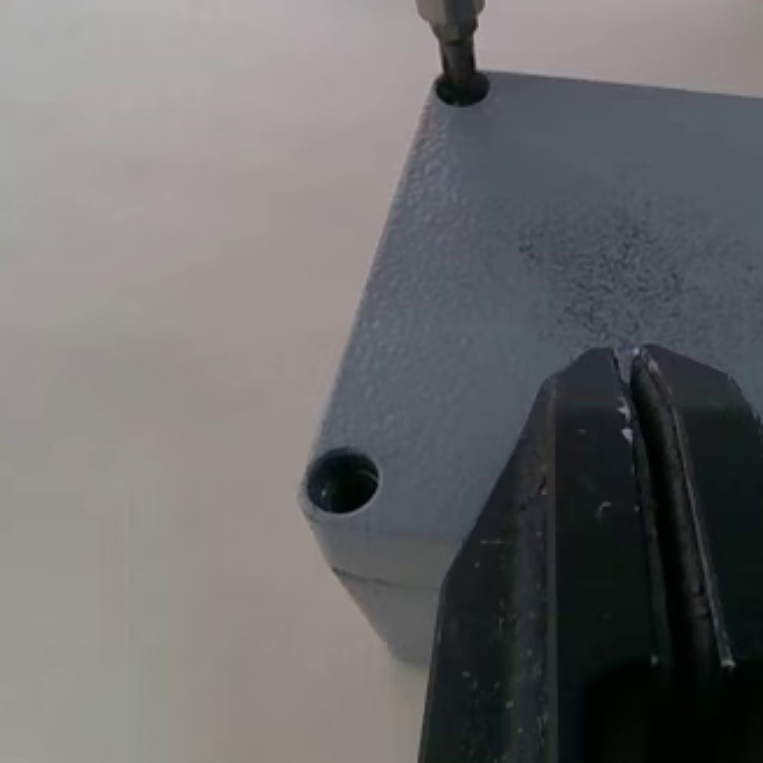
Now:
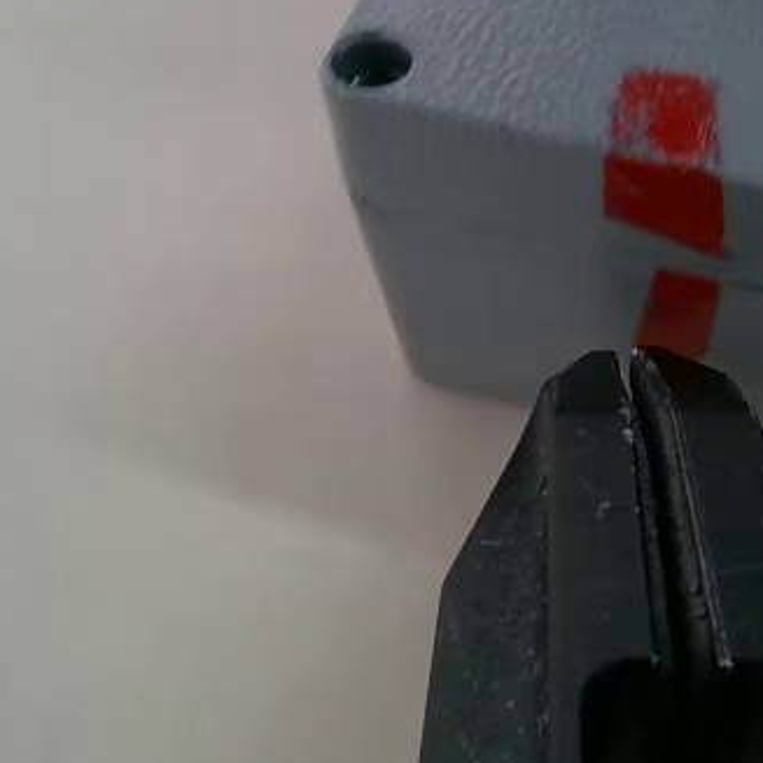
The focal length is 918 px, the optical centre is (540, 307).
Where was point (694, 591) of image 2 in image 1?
on the gripper
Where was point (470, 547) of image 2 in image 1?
on the gripper
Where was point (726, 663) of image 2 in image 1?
on the gripper
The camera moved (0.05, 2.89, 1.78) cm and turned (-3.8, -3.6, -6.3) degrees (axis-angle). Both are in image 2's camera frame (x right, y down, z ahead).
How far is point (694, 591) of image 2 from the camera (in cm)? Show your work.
Match in image 1: it moves with the camera, so can't triangulate
Estimated depth ~ 6.2 cm
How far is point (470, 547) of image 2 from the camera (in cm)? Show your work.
Match in image 1: it moves with the camera, so can't triangulate
Estimated depth ~ 6.9 cm
